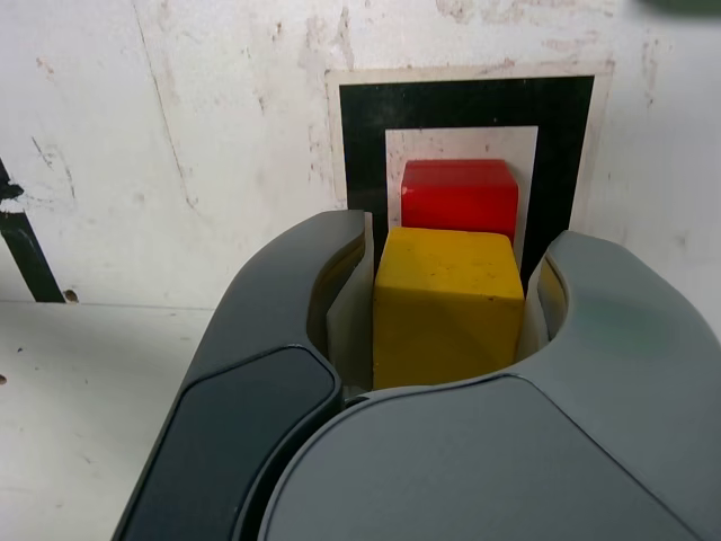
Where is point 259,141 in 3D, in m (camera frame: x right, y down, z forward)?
(-0.042, -0.056, 0.191)

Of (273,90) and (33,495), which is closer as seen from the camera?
(273,90)

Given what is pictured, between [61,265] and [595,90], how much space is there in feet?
0.890

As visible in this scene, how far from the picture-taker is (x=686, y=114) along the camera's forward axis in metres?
0.162

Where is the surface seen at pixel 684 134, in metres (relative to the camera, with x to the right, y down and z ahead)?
(0.124, -0.052, 0.166)

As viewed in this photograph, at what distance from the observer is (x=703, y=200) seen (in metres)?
0.176

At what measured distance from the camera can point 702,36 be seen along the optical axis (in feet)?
0.494

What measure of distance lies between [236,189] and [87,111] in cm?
7.4

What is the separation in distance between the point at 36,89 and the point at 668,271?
0.292m

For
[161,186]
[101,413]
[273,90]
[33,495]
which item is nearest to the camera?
[273,90]

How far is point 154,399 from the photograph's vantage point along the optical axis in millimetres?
283

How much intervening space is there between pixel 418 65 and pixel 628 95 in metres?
0.079

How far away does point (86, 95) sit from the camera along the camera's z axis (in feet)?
0.630

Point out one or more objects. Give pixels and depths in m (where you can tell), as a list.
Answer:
- yellow cube [448, 304]
- red cube [460, 194]: 0.148 m

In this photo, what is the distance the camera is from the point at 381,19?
16.2 centimetres

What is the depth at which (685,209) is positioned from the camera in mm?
179

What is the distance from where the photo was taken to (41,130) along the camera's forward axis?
20.3cm

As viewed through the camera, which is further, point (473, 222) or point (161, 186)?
point (161, 186)
